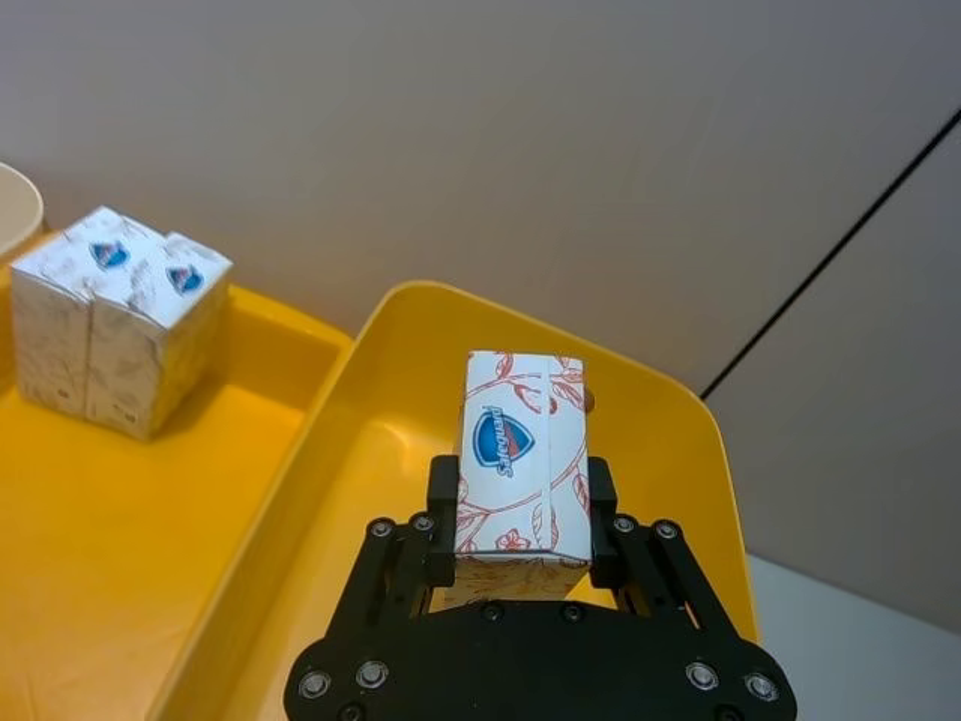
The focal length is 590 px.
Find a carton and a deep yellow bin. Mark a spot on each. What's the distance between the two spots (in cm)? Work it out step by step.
Carton: at (521, 541), depth ≈ 14.5 cm
Deep yellow bin: at (382, 416), depth ≈ 39.2 cm
Difference in the image plane ≈ 7.7 cm
Depth difference = 39.2 − 14.5 = 24.7 cm
Total distance = √(difference in the image plane² + depth difference²) = √(7.7² + 24.7²) = 25.9 cm
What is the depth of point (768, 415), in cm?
35.5
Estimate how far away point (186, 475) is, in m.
0.325
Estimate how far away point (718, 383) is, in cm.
34.8
